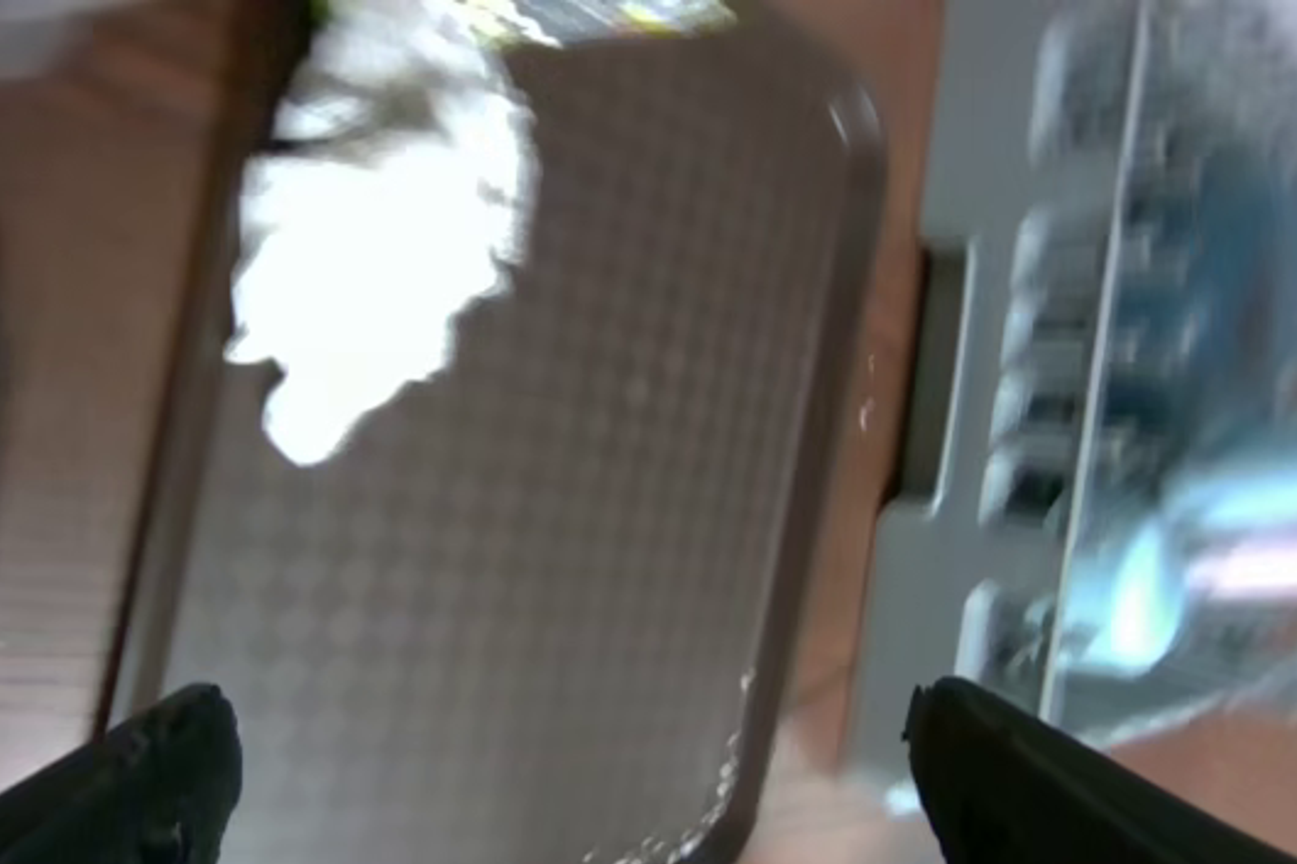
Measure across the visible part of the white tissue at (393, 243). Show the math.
True size ≈ 9.1 cm
Opposite edges: (251, 166), (490, 296)
Size in the image = √((490 - 251)² + (296 - 166)²) = 272 px
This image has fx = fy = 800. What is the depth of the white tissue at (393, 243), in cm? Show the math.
Distance = focal length · true size / size in the image = 800 · 9.1 / 272 = 26.8 cm
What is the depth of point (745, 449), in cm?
37.8
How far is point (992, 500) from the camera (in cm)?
39.8
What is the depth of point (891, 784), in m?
0.437
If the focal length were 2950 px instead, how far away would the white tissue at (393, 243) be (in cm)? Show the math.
Distance = focal length · true size / size in the image = 2950 · 9.1 / 272 = 98.7 cm
